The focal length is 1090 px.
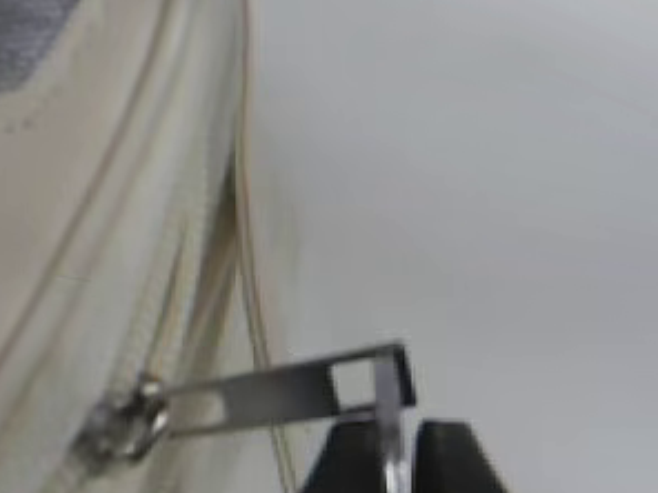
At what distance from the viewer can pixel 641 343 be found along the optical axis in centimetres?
26.3

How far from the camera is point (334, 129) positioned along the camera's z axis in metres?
0.288

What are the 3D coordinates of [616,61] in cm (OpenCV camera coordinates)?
(7.7, -5.0, 29.0)

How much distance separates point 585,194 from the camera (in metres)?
0.277

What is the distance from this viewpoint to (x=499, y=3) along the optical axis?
298mm

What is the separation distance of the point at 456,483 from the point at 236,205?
184 mm

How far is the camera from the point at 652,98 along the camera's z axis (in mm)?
285

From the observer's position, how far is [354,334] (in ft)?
0.881

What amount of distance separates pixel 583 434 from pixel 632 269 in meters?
0.043

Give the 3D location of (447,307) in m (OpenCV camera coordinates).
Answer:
(0.029, 0.015, 0.269)

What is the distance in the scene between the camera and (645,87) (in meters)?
0.287

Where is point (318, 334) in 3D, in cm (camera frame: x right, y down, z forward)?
(-0.2, 2.2, 26.9)

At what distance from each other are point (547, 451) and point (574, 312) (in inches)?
1.37

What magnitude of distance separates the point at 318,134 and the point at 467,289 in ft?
0.189

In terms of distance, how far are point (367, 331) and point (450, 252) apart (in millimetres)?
29

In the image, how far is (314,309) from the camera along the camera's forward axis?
271mm

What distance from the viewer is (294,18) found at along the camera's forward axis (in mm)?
301

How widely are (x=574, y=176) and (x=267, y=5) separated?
3.83 inches
